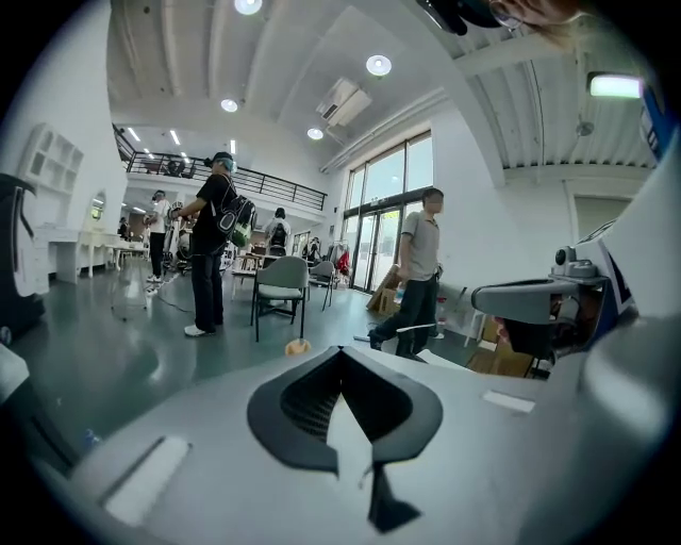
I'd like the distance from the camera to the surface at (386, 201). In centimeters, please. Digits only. 412
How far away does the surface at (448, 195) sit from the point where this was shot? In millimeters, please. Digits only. 2508
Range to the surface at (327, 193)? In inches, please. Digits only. 260
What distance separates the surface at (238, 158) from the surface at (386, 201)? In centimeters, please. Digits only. 606
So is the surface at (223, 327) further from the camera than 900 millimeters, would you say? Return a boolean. True
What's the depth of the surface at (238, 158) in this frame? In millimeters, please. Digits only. 5154
